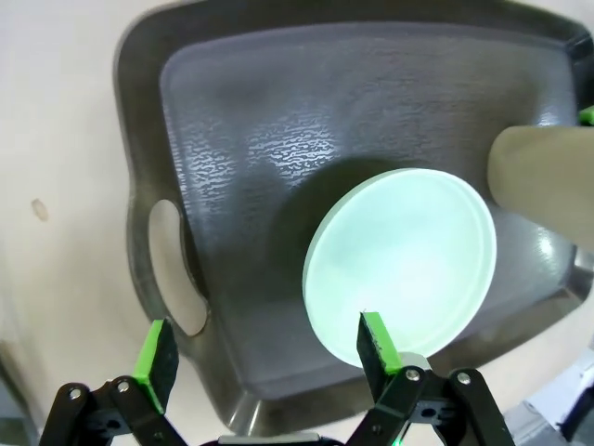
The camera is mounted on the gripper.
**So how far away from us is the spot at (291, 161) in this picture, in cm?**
19.2 centimetres

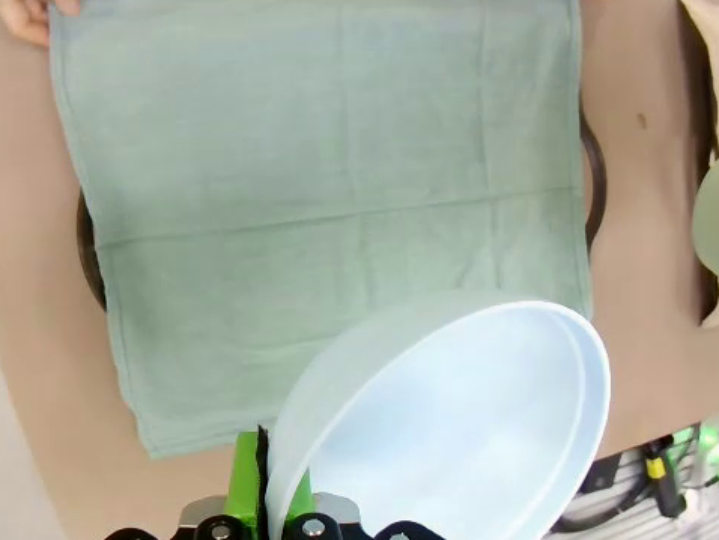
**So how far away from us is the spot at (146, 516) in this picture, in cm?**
44.8 centimetres

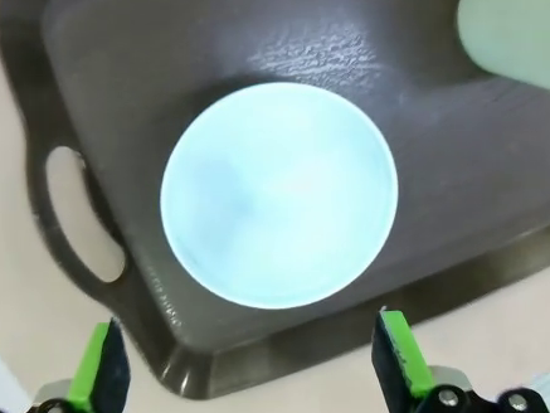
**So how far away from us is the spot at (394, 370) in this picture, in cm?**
11.8 centimetres

